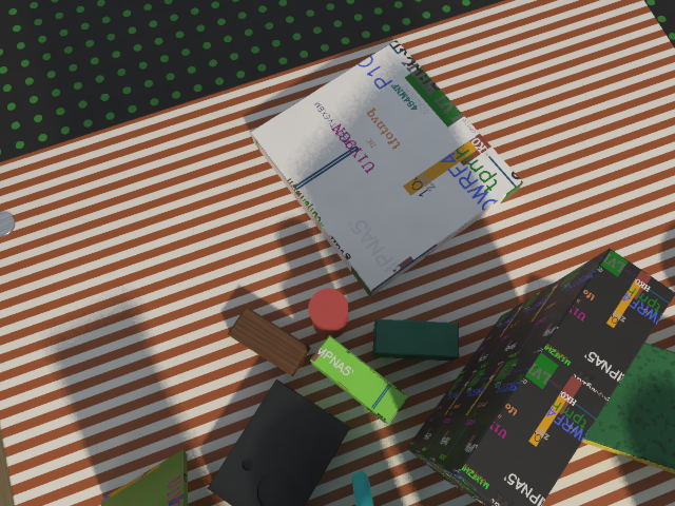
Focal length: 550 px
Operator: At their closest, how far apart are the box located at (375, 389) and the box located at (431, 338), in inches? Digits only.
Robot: 0.5
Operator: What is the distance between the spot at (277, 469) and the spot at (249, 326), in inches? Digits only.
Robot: 3.9
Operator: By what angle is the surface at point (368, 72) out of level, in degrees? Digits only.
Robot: 0
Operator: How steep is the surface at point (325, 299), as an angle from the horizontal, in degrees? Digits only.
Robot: 0
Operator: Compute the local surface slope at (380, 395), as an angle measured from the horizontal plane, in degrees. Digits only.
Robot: 0
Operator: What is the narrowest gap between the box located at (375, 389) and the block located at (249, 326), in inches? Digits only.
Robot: 0.4
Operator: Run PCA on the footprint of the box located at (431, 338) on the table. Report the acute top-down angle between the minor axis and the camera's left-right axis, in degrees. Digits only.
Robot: 85
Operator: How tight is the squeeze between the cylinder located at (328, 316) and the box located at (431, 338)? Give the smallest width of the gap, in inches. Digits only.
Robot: 0.8
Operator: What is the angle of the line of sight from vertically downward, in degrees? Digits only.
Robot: 16
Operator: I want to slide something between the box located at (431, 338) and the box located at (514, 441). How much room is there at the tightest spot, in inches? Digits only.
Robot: 0.4
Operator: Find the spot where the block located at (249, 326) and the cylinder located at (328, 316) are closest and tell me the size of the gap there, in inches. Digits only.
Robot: 0.5
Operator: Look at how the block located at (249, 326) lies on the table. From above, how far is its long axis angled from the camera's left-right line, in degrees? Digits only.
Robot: 32
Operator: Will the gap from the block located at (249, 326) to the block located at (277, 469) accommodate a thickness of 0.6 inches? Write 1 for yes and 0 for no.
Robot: 0
